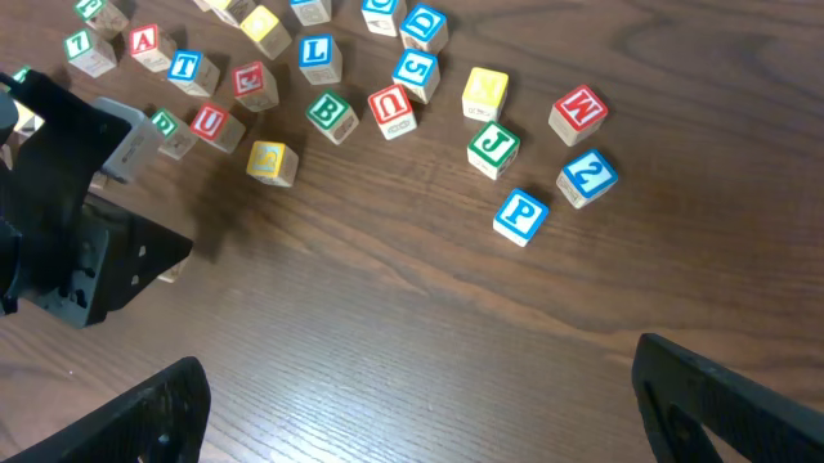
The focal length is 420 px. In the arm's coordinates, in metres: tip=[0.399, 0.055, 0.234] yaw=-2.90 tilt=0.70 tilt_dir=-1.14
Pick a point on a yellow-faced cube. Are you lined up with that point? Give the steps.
Yellow-faced cube: pixel (273, 160)
Where the gripper would land, going straight down: (456, 353)
Gap right in the image ≈ -0.149 m
Gap up in the image ≈ 0.156 m
Image right, in the arm's axes = (cos(yaw), sin(yaw)) = (cos(-2.90), sin(-2.90)) = (-0.971, -0.239)
Image up, in the arm's axes = (-sin(yaw), cos(yaw)) = (0.239, -0.971)
Move = gap right × image right + gap up × image up = -0.149 × (-0.971, -0.239) + 0.156 × (0.239, -0.971) = (0.182, -0.116) m
Goal = tip + move = (0.399, 0.055) + (0.182, -0.116) = (0.581, -0.061) m
Distance to move = √(0.182² + (-0.116)²) = 0.216 m
Lined up (within 0.02 m)? 0.216 ≥ 0.02, so no
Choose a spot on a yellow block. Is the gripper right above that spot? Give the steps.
Yellow block: pixel (484, 91)
Where the gripper would land, going straight down: (456, 353)
Gap right in the image ≈ 0.028 m
Gap up in the image ≈ 0.202 m
Image right, in the arm's axes = (cos(yaw), sin(yaw)) = (cos(-2.90), sin(-2.90)) = (-0.971, -0.239)
Image up, in the arm's axes = (-sin(yaw), cos(yaw)) = (0.239, -0.971)
Move = gap right × image right + gap up × image up = 0.028 × (-0.971, -0.239) + 0.202 × (0.239, -0.971) = (0.021, -0.203) m
Goal = tip + move = (0.399, 0.055) + (0.021, -0.203) = (0.420, -0.148) m
Distance to move = √(0.021² + (-0.203)²) = 0.204 m
Lined up (within 0.02 m)? 0.204 ≥ 0.02, so no
